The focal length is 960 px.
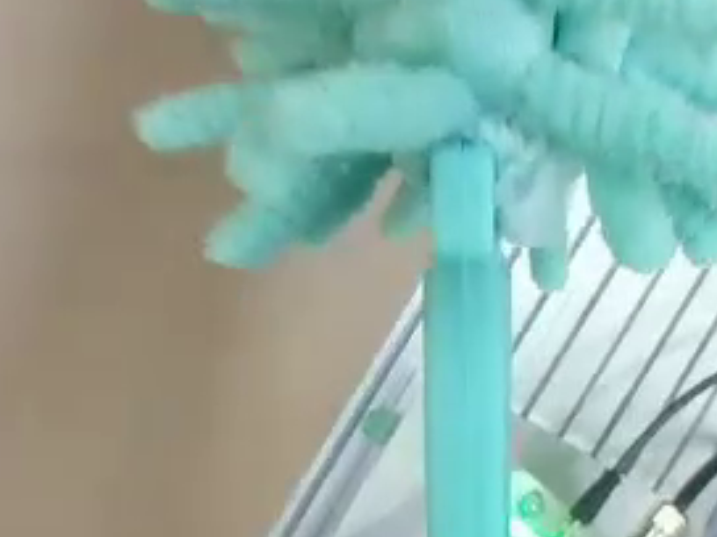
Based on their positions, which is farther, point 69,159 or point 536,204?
point 69,159

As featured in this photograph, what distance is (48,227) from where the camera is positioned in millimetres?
286

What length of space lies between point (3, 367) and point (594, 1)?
0.789 feet

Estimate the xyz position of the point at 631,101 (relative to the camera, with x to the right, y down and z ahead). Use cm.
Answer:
(3.0, -1.9, 10.3)

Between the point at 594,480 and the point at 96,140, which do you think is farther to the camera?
the point at 594,480

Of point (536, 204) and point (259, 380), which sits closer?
point (536, 204)

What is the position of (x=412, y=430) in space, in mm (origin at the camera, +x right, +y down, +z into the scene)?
(28, 86, 502)

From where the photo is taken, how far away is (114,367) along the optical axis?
30.1 centimetres

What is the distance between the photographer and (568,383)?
537 millimetres

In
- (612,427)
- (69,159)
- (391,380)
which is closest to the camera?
(69,159)

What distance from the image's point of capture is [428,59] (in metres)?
0.10

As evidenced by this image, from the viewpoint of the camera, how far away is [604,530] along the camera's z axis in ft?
1.65

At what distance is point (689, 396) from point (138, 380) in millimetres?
383

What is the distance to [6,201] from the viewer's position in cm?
28.0

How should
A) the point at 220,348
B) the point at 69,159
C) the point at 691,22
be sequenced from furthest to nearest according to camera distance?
the point at 220,348
the point at 69,159
the point at 691,22

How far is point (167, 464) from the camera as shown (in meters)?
0.31

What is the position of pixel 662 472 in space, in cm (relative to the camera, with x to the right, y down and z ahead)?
(18.9, 12.5, 56.4)

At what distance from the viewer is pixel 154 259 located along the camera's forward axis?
29.9cm

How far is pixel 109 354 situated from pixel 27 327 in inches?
1.11

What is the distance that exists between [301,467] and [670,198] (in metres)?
0.24

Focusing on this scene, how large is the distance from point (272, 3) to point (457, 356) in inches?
1.88

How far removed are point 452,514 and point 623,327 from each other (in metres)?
0.46

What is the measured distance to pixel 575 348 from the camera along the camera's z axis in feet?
1.75
